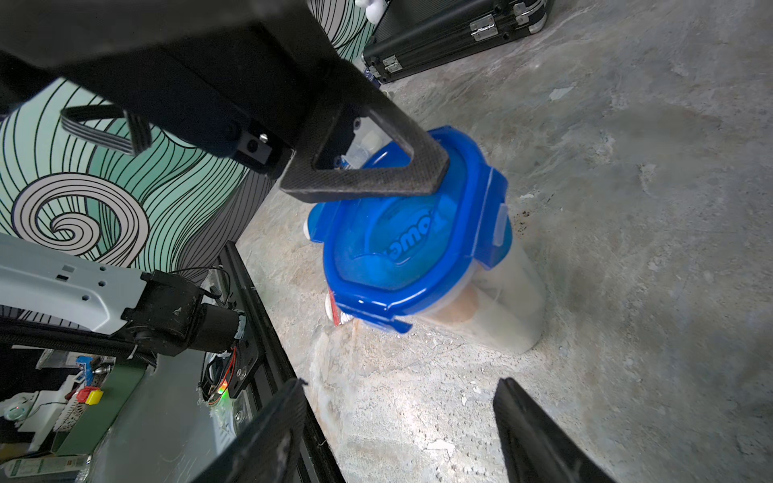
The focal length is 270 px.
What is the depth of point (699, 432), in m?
0.139
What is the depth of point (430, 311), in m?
0.105
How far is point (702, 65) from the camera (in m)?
0.212
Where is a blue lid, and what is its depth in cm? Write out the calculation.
Location: (404, 247)
Edges: (330, 288), (502, 176)
Apparent size = sqrt((502 - 330)^2 + (288 - 176)^2) = 205 px
Physical size ≈ 8.4 cm
Distance from the camera = focal length * physical size / apparent size = 270 * 8.4 / 205 = 11.1 cm
